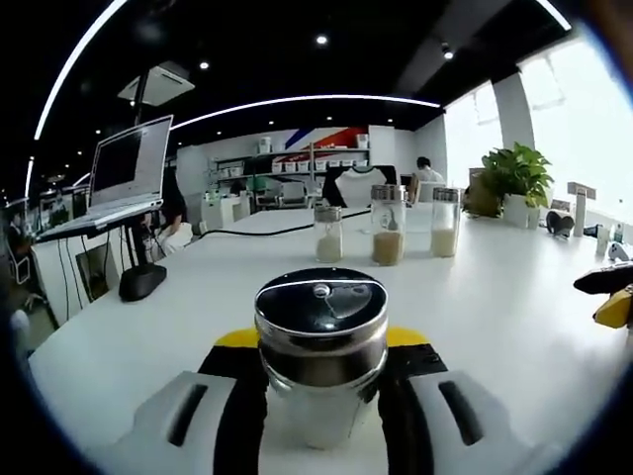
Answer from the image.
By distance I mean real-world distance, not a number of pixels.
Question: how far is it the spot at pixel (x=179, y=164) to the spot at pixel (x=468, y=101)
Answer: Approximately 23.8 feet.

Question: What depth would a depth sensor at the camera report for the spot at pixel (x=349, y=129)?
Answer: Around 15.6 feet.

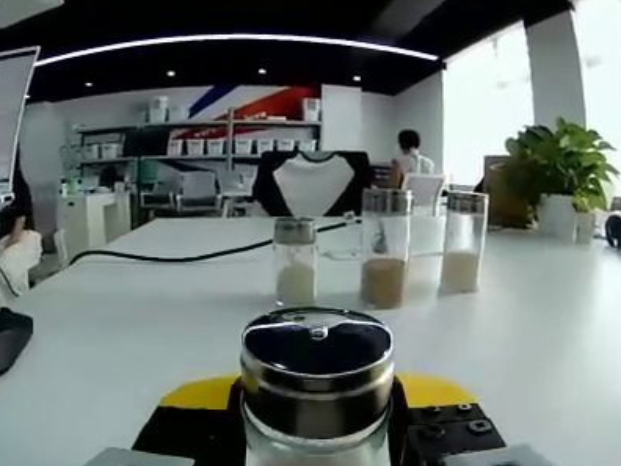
Question: how far is it the spot at pixel (x=552, y=339) to the spot at pixel (x=582, y=259)
Answer: Approximately 1.5 feet.

Question: What depth would a depth sensor at the camera report for the spot at pixel (x=582, y=259)?
Answer: Around 1.7 feet.

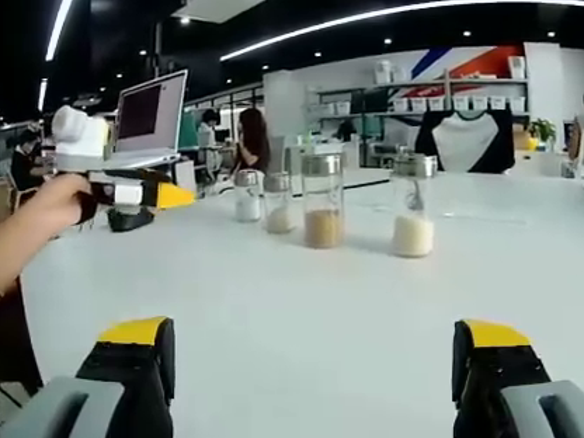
Question: how far is it the spot at pixel (x=475, y=253) to the spot at pixel (x=541, y=218)
Answer: Approximately 0.8 feet.

Question: What depth would a depth sensor at the camera report for the spot at pixel (x=287, y=47)?
Answer: Around 16.9 feet.

